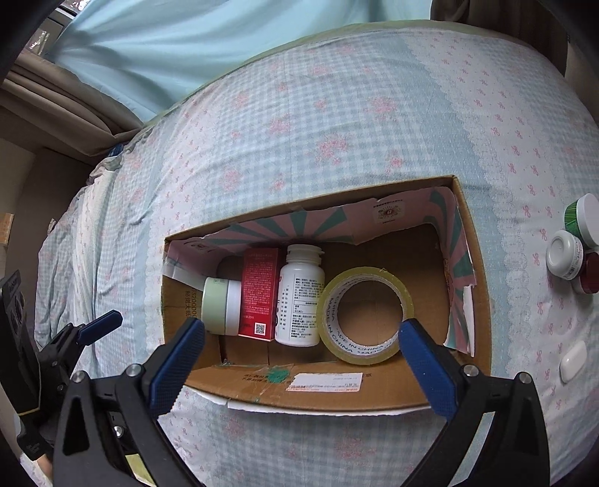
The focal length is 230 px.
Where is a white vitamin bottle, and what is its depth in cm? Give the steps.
Location: (302, 278)
Edges: (296, 346), (304, 244)
Size in pixels = √((304 − 296)² + (346 − 244)²) = 102 px
True size ≈ 10.6 cm
Depth = focal length × true size / size in pixels = 230 × 10.6 / 102 = 23.9 cm
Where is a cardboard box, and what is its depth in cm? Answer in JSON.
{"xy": [254, 372], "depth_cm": 23.1}
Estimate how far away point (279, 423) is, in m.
0.248
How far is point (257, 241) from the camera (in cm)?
26.2
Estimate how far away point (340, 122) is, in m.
0.295
